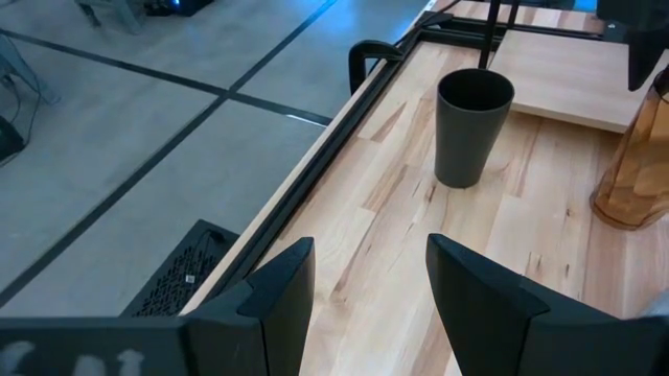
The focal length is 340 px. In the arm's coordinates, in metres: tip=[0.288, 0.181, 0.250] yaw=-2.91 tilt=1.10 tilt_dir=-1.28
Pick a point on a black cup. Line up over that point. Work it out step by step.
Black cup: at (475, 90)
Where the gripper would land: below the image
Error right in the image ≈ 0.133 m
Error up in the image ≈ 0.293 m
Image right, in the arm's axes = (cos(yaw), sin(yaw)) = (cos(-2.91), sin(-2.91)) = (-0.973, -0.230)
Image up, in the arm's axes = (-sin(yaw), cos(yaw)) = (0.230, -0.973)
Move = error right × image right + error up × image up = 0.133 × (-0.973, -0.230) + 0.293 × (0.230, -0.973) = (-0.062, -0.316) m
Goal = tip + move = (0.288, 0.181) + (-0.062, -0.316) = (0.226, -0.135) m
Length of the move = √((-0.062)² + (-0.316)²) = 0.322 m
Lined up before the move (within 0.02 m)? 0.322 ≥ 0.02, so no
